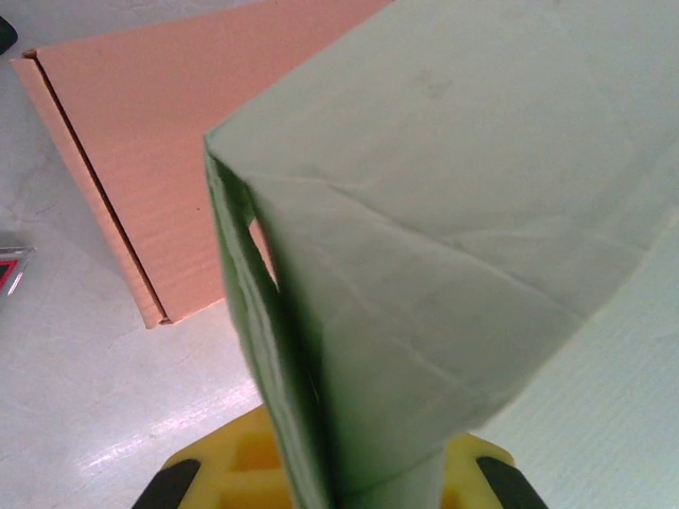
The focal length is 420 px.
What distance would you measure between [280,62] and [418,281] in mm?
141

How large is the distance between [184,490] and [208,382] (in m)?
0.173

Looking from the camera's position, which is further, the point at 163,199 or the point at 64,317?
the point at 64,317

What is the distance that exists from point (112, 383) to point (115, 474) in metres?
0.049

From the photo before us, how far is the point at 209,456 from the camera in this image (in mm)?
63

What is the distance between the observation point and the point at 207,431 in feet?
0.735

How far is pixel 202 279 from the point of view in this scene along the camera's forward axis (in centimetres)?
16.5

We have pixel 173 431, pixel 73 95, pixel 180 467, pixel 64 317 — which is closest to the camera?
pixel 180 467

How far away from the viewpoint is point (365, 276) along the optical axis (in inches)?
2.01

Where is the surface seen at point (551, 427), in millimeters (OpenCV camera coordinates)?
(215, 170, 408)

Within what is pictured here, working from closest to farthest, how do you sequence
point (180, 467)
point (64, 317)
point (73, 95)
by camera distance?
point (180, 467) → point (73, 95) → point (64, 317)

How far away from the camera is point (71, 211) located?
0.175 meters

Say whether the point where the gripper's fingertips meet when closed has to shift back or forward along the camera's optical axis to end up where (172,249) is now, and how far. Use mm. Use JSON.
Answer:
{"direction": "forward", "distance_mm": 65}

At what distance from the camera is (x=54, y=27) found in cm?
16.0

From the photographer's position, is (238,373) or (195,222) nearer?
(195,222)

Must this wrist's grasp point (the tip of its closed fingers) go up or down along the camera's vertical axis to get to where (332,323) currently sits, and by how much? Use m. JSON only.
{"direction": "up", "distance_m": 0.027}

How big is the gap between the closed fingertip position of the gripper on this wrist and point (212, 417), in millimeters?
156

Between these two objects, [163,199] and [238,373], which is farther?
[238,373]

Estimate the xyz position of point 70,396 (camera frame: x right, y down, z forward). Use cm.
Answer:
(-12.0, 6.4, 18.8)

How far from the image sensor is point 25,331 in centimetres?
17.5

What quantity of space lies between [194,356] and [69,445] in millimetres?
67

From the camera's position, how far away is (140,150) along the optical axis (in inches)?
5.73

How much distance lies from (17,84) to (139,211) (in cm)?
7.2

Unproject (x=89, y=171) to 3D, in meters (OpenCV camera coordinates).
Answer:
(-0.083, -0.029, 0.140)

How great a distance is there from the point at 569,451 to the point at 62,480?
44.6 cm

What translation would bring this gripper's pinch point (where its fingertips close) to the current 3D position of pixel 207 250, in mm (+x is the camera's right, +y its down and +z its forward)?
(-50, -37, 71)

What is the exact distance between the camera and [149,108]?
0.144 metres
